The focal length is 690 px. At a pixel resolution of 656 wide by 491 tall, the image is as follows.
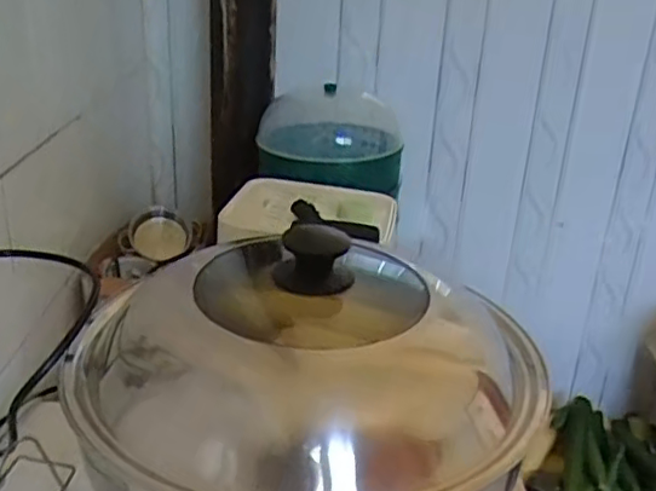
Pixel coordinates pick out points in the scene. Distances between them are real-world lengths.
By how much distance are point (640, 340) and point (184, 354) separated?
4.646ft

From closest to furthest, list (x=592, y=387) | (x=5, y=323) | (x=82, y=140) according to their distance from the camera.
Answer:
(x=5, y=323)
(x=82, y=140)
(x=592, y=387)

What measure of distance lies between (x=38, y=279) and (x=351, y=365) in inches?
19.03

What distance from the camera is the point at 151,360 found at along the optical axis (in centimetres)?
50.2

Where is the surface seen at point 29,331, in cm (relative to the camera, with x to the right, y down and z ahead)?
(-35.1, 10.2, 81.5)

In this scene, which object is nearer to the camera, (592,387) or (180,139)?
(180,139)

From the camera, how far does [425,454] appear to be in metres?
0.482

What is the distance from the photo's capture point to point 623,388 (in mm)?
1678

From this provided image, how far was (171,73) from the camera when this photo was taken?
1285 mm

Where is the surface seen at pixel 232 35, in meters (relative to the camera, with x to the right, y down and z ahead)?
(-0.144, -0.317, 1.048)

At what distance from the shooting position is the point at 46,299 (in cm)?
81.1

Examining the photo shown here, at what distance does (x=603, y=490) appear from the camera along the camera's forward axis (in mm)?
1478

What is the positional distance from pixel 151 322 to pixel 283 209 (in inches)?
15.94

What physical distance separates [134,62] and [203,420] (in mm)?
971

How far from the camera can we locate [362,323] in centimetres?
57.7

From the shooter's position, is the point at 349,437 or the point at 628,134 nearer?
the point at 349,437

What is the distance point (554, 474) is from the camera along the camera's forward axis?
1.487 metres

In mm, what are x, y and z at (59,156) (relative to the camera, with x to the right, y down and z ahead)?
(-518, -172, 1341)

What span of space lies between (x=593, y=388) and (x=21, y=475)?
136.8cm

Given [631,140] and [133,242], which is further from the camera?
[631,140]

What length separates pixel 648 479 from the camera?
148.1 centimetres

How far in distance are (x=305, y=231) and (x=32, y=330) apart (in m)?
0.464

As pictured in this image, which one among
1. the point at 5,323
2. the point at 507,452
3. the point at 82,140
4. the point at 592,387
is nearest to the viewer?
the point at 507,452
